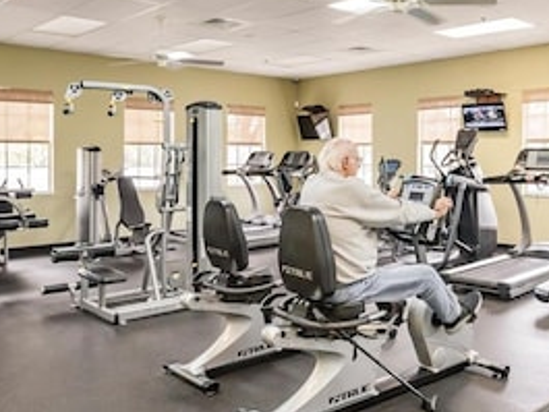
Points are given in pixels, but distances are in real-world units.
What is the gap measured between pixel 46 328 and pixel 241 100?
645 cm

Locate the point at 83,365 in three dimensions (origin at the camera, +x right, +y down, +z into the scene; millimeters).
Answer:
(-1231, 1051, 4370)

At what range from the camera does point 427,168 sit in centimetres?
953

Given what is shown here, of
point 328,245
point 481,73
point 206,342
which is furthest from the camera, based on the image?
point 481,73

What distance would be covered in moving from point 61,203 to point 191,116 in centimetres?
479

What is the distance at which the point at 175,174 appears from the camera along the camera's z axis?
575 centimetres

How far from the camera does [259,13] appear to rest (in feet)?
21.1

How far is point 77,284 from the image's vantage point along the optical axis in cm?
651

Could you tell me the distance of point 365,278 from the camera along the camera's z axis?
3.14 meters

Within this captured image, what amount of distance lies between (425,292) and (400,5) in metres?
2.19

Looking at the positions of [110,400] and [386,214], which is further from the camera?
[110,400]

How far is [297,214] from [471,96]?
21.3 feet

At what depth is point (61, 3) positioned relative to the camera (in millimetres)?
6301

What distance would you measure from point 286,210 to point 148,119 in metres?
7.39

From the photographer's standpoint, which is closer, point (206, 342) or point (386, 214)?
point (386, 214)

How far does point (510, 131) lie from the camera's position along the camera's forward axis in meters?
8.24

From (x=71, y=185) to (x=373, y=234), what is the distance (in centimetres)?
700

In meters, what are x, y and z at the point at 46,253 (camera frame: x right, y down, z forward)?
(-3.11, 0.63, 9.13)

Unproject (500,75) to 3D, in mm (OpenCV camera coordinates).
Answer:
(3329, -1916, 8292)

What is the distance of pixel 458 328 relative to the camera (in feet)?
11.8

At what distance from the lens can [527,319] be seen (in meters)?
4.93

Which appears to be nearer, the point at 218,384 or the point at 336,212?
the point at 336,212

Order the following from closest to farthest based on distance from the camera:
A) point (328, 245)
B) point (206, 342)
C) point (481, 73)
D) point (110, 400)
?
point (328, 245), point (110, 400), point (206, 342), point (481, 73)
